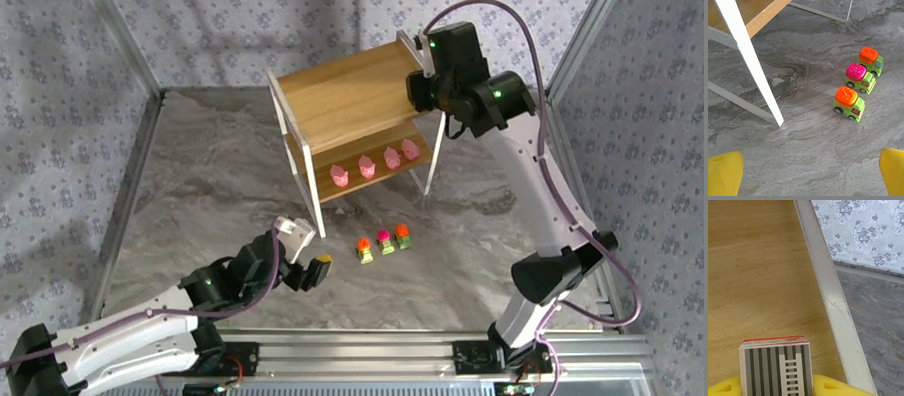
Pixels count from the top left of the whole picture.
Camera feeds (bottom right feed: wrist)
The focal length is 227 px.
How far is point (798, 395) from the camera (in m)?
0.075
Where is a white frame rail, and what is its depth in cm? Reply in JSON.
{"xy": [821, 272], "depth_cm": 12.7}
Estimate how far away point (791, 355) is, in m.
0.077
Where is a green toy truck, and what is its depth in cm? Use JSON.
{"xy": [775, 388], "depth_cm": 7.5}
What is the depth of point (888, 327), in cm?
49.0
